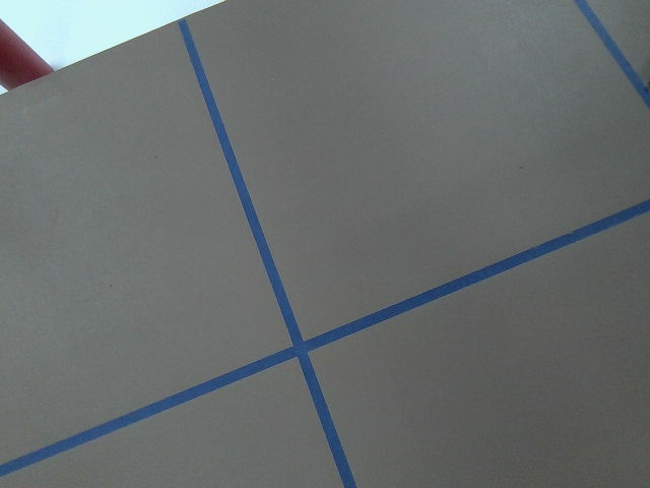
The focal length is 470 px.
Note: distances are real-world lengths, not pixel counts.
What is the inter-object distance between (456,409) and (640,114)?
0.332 meters

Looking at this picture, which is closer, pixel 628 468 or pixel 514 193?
pixel 628 468

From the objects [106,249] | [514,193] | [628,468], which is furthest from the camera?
[106,249]

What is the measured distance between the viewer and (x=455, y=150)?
18.33 inches

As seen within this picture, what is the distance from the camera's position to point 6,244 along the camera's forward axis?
1.628ft

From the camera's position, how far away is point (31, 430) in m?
0.441

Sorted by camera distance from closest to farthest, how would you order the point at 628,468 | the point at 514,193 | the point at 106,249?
1. the point at 628,468
2. the point at 514,193
3. the point at 106,249

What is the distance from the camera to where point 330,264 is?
0.450 m

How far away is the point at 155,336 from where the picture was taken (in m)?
0.452

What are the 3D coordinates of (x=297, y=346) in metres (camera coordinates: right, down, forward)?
(-0.026, 0.091, 0.434)

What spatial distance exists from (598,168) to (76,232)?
1.711 ft

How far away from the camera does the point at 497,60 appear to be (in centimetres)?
48.6

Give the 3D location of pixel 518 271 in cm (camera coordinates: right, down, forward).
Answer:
(17.5, 2.3, 42.8)

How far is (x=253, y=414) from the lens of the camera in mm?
422

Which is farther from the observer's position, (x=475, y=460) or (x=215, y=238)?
(x=215, y=238)

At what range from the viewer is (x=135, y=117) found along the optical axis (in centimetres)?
51.9

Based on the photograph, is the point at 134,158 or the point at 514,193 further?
the point at 134,158

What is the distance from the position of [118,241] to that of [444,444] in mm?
366

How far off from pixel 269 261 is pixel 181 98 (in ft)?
0.704

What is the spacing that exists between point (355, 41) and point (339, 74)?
0.145ft

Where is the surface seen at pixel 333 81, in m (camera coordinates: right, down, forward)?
(0.009, -0.175, 0.502)

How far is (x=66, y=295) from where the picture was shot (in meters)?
0.473

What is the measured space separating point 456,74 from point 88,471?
0.520m
